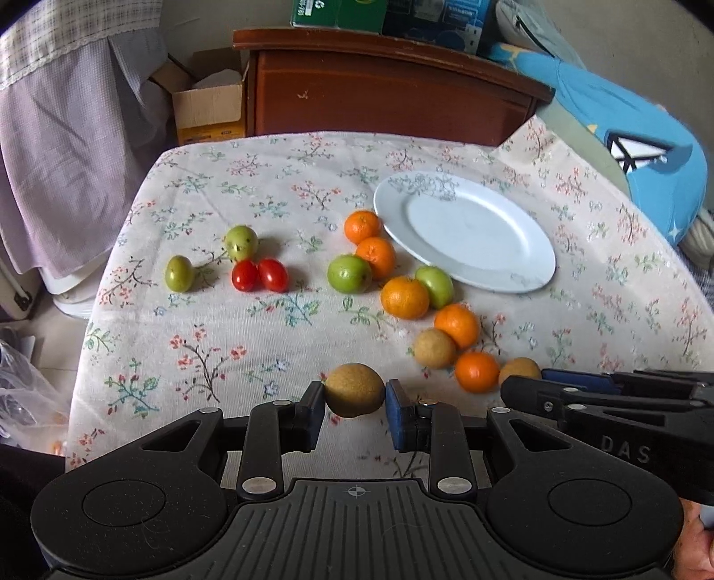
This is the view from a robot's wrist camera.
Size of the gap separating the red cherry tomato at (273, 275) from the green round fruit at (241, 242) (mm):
12mm
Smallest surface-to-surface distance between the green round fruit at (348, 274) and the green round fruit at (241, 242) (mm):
61mm
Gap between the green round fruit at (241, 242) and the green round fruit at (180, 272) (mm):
31mm
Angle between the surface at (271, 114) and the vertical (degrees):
1 degree
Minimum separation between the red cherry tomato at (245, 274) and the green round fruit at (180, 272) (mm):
31mm
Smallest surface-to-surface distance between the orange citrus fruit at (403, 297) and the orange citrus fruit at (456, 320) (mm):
10mm
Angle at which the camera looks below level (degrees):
46 degrees
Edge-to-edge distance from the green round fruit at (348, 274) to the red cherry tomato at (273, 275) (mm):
31mm
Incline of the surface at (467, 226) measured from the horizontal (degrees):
0 degrees
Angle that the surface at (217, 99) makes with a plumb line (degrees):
9 degrees
